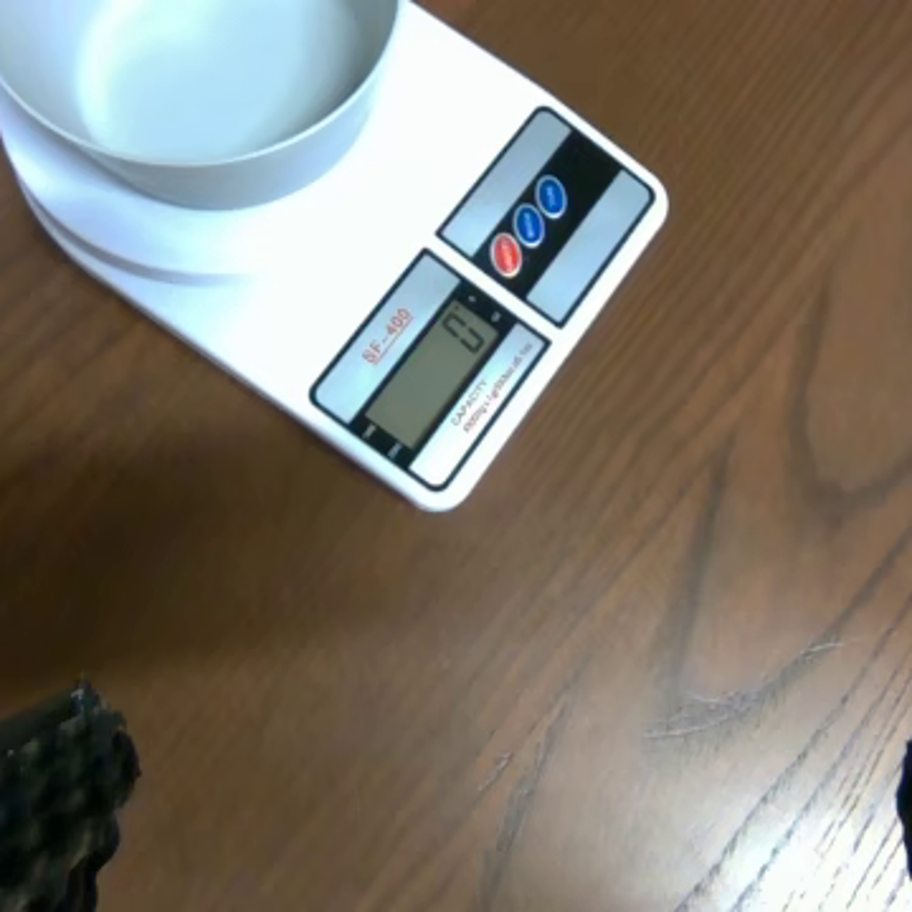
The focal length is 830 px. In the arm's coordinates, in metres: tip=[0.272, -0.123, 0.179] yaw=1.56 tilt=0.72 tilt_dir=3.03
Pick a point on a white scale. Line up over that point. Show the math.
White scale: at (396, 295)
Spot straight below the gripper: (470, 701)
Error right in the image ≈ -0.029 m
Error up in the image ≈ 0.134 m
Image right, in the arm's axes = (cos(yaw), sin(yaw)) = (cos(1.56), sin(1.56)) = (0.011, 1.000)
Image up, in the arm's axes = (-sin(yaw), cos(yaw)) = (-1.000, 0.011)
Move = error right × image right + error up × image up = -0.029 × (0.011, 1.000) + 0.134 × (-1.000, 0.011) = (-0.134, -0.028) m
New position = tip + move = (0.272, -0.123) + (-0.134, -0.028) = (0.138, -0.151) m
Distance to move = √((-0.134)² + (-0.028)²) = 0.137 m
Lined up before moving (within 0.02 m)? 0.137 ≥ 0.02, so no
